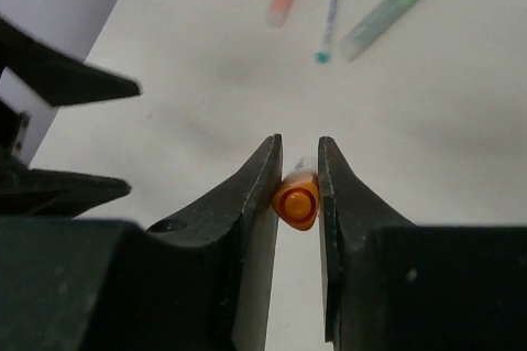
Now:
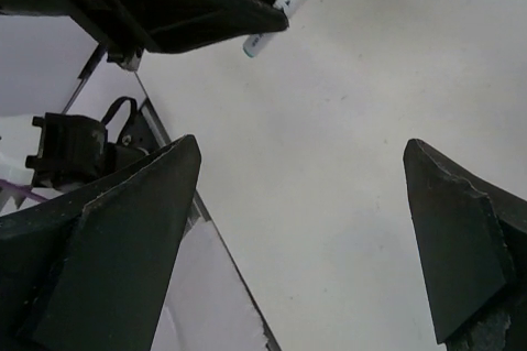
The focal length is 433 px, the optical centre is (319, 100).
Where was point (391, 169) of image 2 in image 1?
[284, 247]
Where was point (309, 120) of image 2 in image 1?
hidden
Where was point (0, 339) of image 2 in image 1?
on the gripper
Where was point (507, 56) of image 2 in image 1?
[361, 123]
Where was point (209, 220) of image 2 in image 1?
hidden
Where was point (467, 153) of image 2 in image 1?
hidden
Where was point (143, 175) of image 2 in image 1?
on the gripper
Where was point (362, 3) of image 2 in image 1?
[239, 97]
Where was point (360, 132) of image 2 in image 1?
hidden
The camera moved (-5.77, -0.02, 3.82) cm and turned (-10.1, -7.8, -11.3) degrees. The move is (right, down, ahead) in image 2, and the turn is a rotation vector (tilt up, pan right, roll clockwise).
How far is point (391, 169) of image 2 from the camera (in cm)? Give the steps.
In image 1: (284, 247)
Lens distortion: small
Corrected for the turn = (284, 247) rotated by (10.1, 7.8, 11.3) degrees = (324, 162)
Shift in x = 324 - 391 = -67 px
Pixels from centre = 324 - 319 = 5 px
Depth = (focal length * move right - pixels from centre * move ahead) / shift = (433 * (-5.77) - 5 * 3.82) / (-67) = (-2498.41 - 19.1) / (-67) = -2517.51 / (-67) = 37.6 cm
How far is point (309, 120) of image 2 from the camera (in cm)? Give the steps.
In image 1: hidden, so can't triangulate
Estimated depth: about 44.3 cm
